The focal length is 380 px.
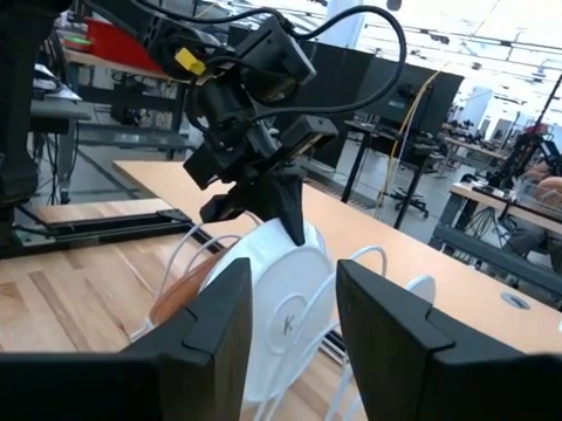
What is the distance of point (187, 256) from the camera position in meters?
0.757

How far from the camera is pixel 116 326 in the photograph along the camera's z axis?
0.521 m

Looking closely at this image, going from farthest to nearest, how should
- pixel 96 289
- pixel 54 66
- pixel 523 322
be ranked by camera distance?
pixel 54 66 > pixel 523 322 > pixel 96 289

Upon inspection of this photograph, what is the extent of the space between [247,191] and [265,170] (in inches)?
1.35

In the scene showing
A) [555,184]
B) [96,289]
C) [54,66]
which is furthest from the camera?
[555,184]

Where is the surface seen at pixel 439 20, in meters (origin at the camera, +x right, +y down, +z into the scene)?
(1.878, -2.263, 4.582)

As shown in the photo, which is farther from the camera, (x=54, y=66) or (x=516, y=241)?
(x=516, y=241)

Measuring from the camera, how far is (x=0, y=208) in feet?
1.854

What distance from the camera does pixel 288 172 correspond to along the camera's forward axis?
1.322 feet

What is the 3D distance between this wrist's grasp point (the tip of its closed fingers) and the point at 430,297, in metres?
0.338

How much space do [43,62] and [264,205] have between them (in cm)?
118.2

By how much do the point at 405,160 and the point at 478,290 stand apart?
1857 millimetres

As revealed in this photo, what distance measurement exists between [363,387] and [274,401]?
44.2 cm

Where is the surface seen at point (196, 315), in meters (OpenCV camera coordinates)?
(-0.016, 0.019, 0.070)

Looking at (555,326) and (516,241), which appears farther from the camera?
(516,241)

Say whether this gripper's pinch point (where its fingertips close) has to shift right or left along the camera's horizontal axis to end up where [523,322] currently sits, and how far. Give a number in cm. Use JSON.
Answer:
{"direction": "right", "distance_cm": 58.8}

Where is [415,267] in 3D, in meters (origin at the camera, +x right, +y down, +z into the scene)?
(0.373, 0.159, 1.083)

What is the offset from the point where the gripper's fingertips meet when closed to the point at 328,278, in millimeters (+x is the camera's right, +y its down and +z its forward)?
(49, 61, 335)

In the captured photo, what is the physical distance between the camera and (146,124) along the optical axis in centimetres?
349.5

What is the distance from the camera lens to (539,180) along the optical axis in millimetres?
2312

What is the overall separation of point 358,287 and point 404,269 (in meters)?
1.013

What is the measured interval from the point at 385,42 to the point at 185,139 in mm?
3033

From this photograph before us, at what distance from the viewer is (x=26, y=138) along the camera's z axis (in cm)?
54.9

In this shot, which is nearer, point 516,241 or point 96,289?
point 96,289

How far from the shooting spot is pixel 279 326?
1.312 feet

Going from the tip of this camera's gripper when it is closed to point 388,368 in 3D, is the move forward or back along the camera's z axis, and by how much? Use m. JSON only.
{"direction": "back", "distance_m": 0.035}

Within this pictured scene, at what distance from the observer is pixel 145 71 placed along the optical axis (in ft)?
8.192
